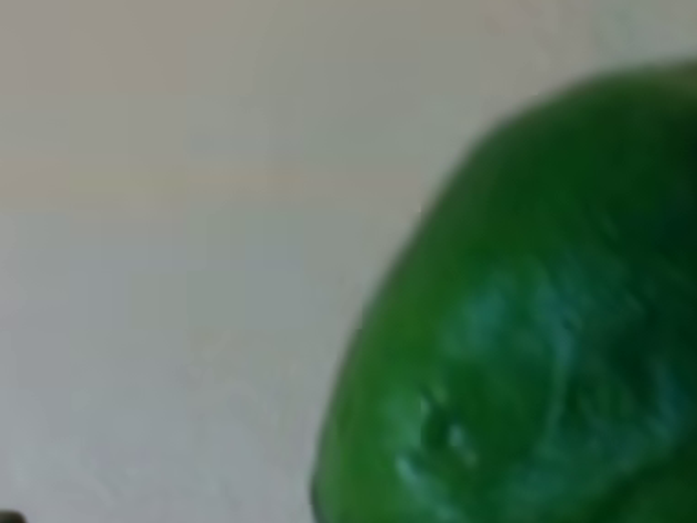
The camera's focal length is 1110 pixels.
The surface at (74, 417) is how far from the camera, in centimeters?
Depth: 20.5 centimeters.

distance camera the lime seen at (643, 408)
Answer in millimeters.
Maybe 101 millimeters.

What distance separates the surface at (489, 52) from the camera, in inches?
Estimated at 6.3 inches.

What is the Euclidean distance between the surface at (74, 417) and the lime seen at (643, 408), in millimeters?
roughly 130 millimeters

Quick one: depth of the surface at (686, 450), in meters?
0.101 meters.

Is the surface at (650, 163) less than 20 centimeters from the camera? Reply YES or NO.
YES

